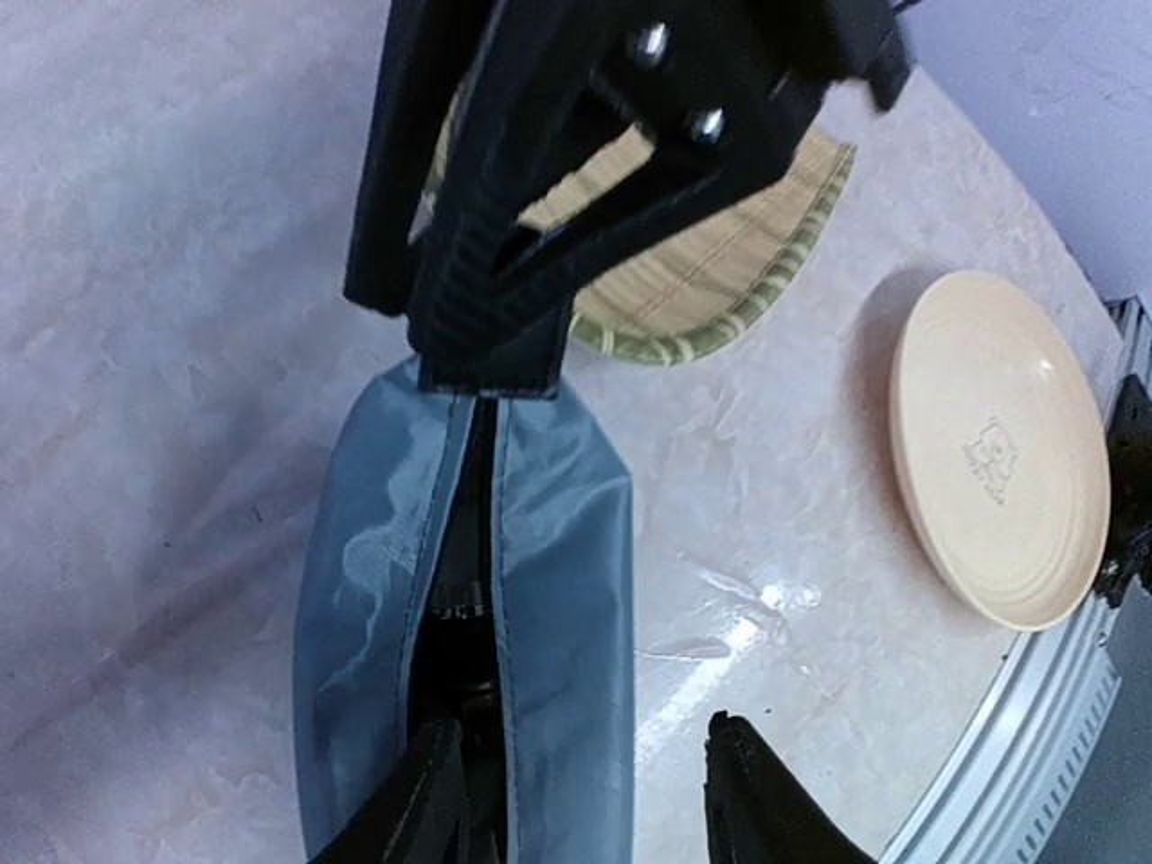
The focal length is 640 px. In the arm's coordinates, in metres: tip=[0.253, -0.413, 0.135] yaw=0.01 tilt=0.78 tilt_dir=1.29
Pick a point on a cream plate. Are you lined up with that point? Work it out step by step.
Cream plate: at (998, 431)
Spot straight below the gripper: (531, 709)
Gap right in the image ~ 0.282 m
Gap up in the image ~ 0.105 m
Image right, in the arm's axes = (cos(yaw), sin(yaw)) = (cos(0.01), sin(0.01)) = (1.000, 0.010)
Image up, in the arm's axes = (-sin(yaw), cos(yaw)) = (-0.010, 1.000)
Move = gap right * image right + gap up * image up = 0.282 * (1.000, 0.010) + 0.105 * (-0.010, 1.000) = (0.281, 0.108) m
New position = tip + move = (0.253, -0.413) + (0.281, 0.108) = (0.534, -0.305) m
Length of the move = sqrt(0.281**2 + 0.108**2) = 0.301 m
Lined up (within 0.02 m)? 0.301 >= 0.02, so no
